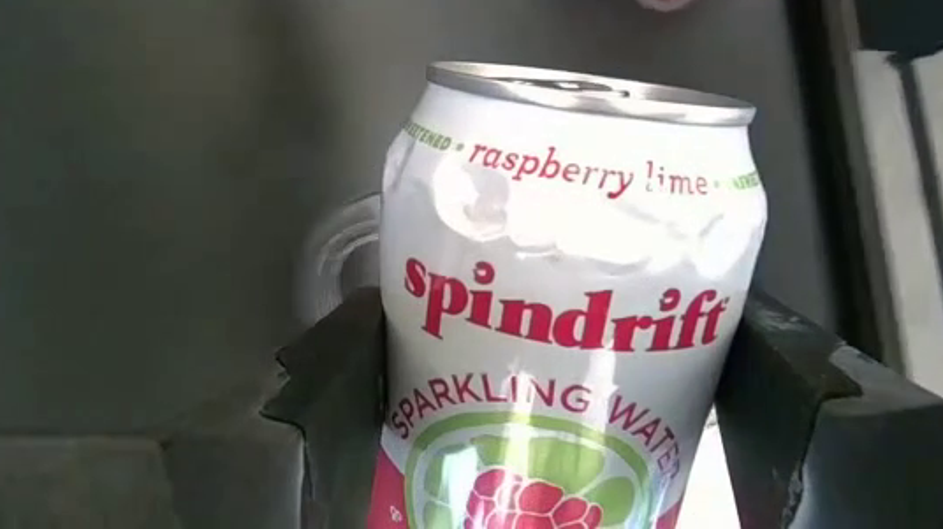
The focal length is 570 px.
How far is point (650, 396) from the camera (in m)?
0.082
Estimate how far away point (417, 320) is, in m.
0.086
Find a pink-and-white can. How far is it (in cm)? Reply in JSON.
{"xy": [570, 275], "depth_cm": 7.5}
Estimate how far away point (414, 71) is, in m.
0.325
